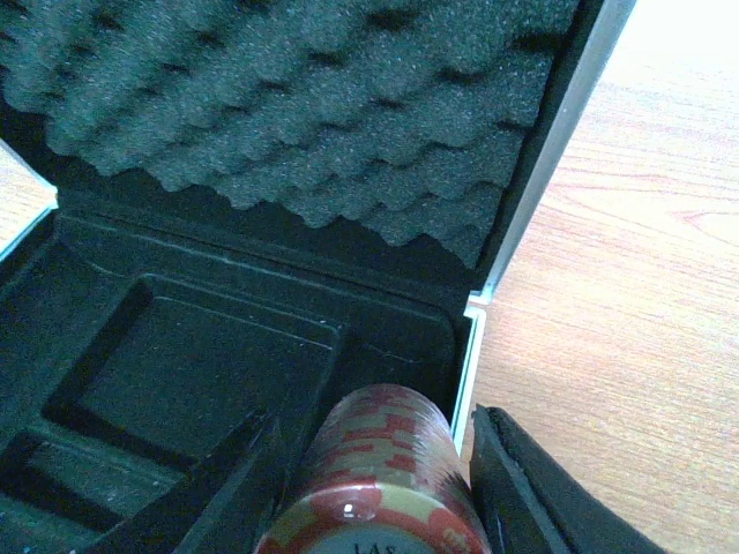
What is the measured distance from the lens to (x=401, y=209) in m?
0.176

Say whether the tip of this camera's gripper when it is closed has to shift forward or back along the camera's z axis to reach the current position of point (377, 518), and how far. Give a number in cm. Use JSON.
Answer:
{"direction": "back", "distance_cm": 2.7}

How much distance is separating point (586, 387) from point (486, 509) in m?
0.129

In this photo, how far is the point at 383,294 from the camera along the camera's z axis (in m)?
0.183

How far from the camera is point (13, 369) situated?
17.8 centimetres

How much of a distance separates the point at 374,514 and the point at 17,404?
168mm

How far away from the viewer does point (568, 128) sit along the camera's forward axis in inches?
3.79

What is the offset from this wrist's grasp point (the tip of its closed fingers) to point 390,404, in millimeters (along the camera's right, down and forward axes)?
(4, -4, 11)

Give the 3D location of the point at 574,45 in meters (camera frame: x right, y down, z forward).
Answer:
(0.041, -0.047, 0.090)

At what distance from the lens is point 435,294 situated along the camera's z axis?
180 millimetres

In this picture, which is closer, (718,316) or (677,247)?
(718,316)

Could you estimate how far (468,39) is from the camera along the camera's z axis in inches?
4.08

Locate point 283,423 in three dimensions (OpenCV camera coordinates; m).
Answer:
(-0.033, 0.056, 0.173)

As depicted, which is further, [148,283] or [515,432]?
[148,283]

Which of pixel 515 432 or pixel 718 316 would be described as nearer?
pixel 515 432

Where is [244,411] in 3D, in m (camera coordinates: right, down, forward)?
(-0.050, 0.053, 0.178)

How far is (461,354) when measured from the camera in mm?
172

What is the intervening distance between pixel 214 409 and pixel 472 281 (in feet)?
0.374

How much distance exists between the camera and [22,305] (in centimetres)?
19.2

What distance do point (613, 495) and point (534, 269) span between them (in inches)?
4.24

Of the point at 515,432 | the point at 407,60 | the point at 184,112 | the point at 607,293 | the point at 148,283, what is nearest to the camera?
the point at 515,432

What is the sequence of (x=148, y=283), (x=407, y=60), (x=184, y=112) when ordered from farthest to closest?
(x=148, y=283), (x=184, y=112), (x=407, y=60)

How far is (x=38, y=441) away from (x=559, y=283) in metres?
0.235

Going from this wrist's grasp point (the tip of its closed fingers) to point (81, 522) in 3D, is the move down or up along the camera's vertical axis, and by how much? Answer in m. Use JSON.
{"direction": "down", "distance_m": 0.051}

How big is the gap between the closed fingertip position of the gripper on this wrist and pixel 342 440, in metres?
0.009

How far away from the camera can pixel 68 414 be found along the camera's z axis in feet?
0.565

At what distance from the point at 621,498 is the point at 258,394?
0.479 ft
